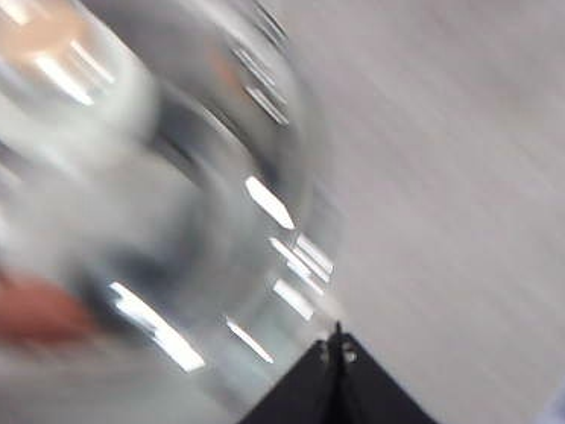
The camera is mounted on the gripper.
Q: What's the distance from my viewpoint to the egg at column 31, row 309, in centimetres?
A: About 33.3 cm from the camera.
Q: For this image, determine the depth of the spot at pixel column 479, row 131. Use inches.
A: Roughly 21.1 in from the viewpoint.
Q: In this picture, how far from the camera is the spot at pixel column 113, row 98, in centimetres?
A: I'd say 30.0 cm.
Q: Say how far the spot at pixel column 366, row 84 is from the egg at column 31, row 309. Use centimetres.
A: The distance is about 31.3 cm.
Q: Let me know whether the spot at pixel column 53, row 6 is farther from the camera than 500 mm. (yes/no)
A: No.
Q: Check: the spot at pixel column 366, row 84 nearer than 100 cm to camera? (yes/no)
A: Yes.
